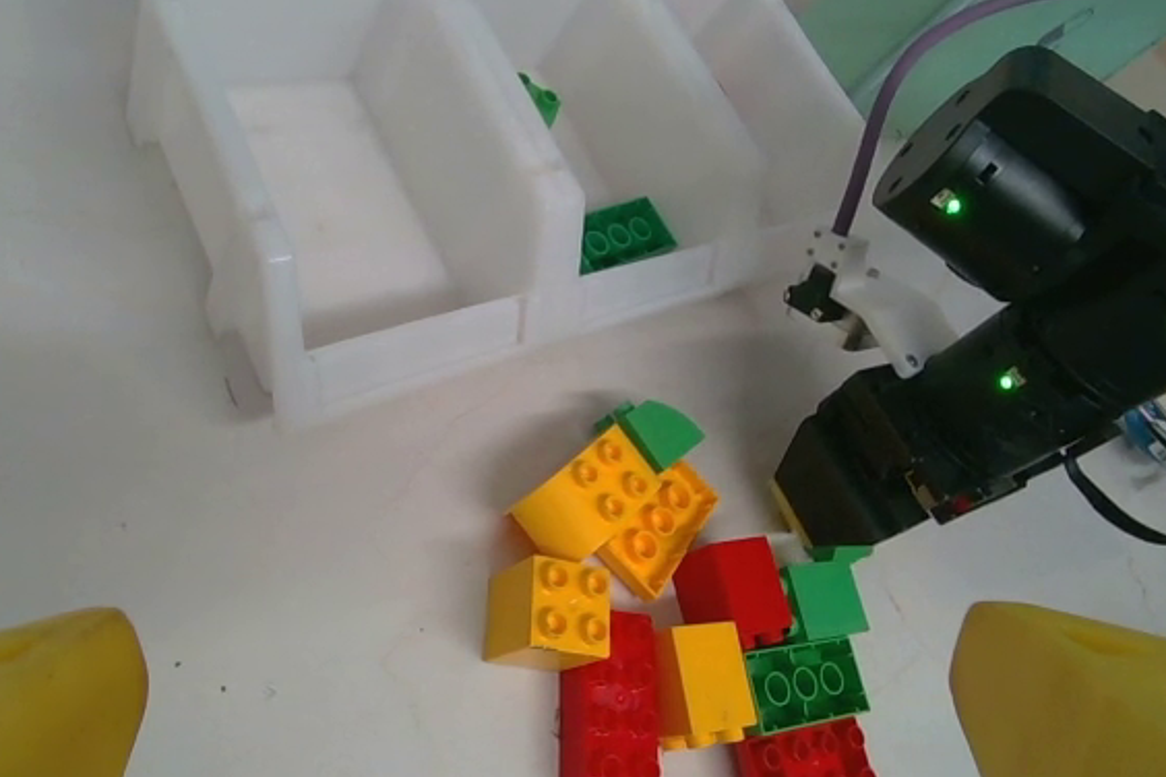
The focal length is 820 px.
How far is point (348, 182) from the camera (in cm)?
36.5
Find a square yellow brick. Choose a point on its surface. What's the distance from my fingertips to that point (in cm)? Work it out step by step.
Where the fingertips would meet: pixel (545, 648), depth: about 9.4 cm
Square yellow brick: pixel (584, 503), depth: about 30.5 cm
Forward = object depth - fingertip depth = 30.5 - 9.4 = 21.1 cm
Right of the fingertips: about 1.8 cm
Down from the fingertips: about 2.4 cm
Straight-line distance = sqrt(forward^2 + right^2 + down^2) = sqrt(21.1^2 + 1.8^2 + 2.4^2) = 21.3 cm
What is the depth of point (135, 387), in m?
0.284
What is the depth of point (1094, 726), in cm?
7.2
